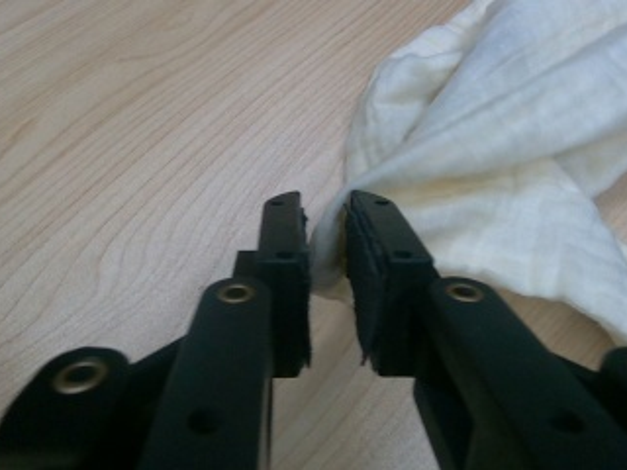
Tell me the distance from the camera to the surface at [253, 208]. Tell me briefly. Answer: 15.4 cm or so.
Which is nearer to us in this shot, the surface at [565, 222] or the surface at [287, 181]? Tell me briefly. Answer: It's the surface at [565, 222].
I want to know how far the surface at [449, 26] is from the camera. Tell me briefly. Answer: Maybe 17.8 cm.
Depth difference? the surface at [236, 87] vs. the surface at [410, 149]. Tell me briefly. Answer: Roughly 4.6 cm farther from the camera.
So how far away from us is the surface at [367, 32] in this picture? Tell me briefly. Answer: About 18.7 cm.
distance the surface at [236, 87] and the surface at [253, 208]
Tell me briefly. Answer: approx 5.7 cm
What's the as-the-crow-flies distance from the surface at [565, 222] to the surface at [410, 149]? Tell me briefly. Answer: Straight line: 5.0 cm.
